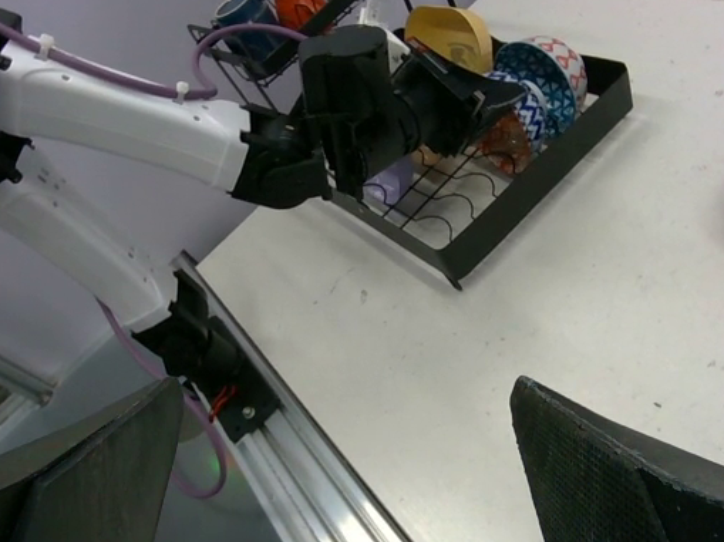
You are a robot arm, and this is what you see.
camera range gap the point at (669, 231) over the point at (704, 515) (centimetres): 46
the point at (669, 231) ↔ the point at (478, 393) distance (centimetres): 23
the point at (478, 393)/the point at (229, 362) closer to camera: point at (478, 393)
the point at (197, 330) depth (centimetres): 59
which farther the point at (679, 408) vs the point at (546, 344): point at (546, 344)
